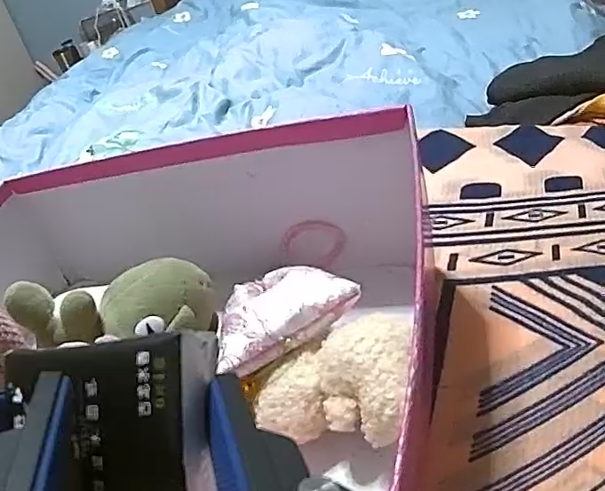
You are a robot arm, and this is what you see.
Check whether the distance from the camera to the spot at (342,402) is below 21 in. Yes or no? yes
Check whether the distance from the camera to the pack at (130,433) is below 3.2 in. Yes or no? no
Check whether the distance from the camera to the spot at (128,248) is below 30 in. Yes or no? yes
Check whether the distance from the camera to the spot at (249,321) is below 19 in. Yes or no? yes
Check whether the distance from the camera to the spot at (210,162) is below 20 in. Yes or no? yes
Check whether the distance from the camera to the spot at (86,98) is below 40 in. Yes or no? no
